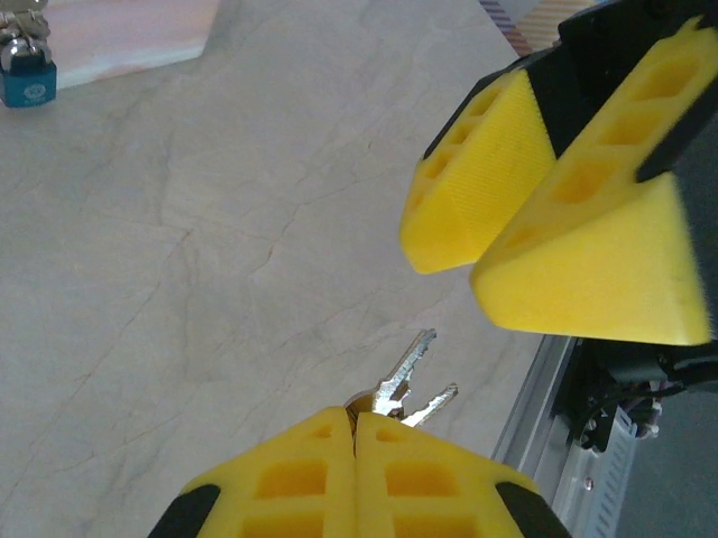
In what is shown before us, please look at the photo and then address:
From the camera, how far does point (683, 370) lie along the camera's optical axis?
1.197 feet

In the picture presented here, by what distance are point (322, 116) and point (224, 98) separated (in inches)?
3.12

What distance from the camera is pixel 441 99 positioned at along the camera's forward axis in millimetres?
441

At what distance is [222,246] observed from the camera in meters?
0.281

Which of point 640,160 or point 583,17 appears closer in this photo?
point 640,160

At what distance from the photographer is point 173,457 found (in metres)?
0.234

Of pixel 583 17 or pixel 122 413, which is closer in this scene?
pixel 583 17

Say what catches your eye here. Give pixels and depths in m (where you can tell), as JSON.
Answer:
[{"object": "key", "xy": [406, 368]}, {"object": "pink box", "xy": [125, 34], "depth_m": 0.243}, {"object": "bare table", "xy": [226, 224], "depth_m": 0.286}, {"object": "padlock", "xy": [28, 82], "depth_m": 0.215}]

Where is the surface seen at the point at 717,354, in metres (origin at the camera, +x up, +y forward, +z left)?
(-0.066, 0.340, -0.284)

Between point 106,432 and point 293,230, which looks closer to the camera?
point 106,432

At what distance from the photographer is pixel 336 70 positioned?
14.80 inches

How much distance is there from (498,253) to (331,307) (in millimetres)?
230

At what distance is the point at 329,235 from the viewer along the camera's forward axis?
326 millimetres

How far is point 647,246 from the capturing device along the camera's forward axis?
70 millimetres

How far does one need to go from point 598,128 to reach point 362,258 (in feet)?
0.839

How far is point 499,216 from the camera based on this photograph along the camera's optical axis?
0.131 meters

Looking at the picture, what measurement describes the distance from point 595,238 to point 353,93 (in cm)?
34.3

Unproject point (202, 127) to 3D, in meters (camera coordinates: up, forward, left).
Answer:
(0.097, 0.296, 0.101)
